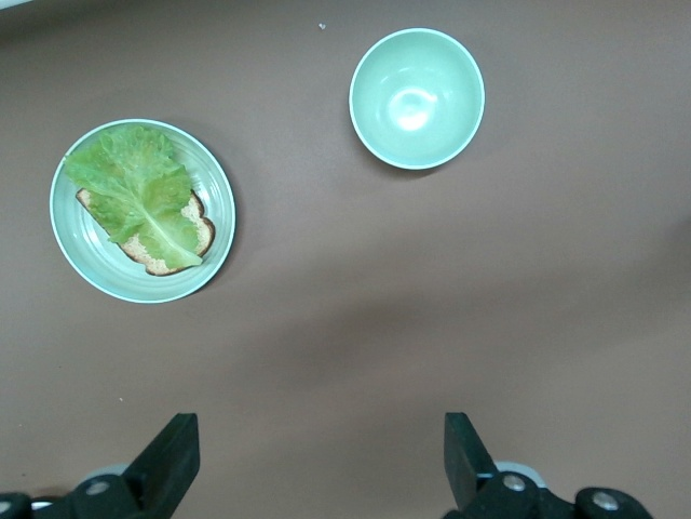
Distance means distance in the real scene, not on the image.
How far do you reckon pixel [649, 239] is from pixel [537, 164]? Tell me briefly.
Roughly 6.5 inches.
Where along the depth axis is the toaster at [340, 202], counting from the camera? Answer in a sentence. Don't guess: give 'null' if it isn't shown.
null
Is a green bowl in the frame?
yes
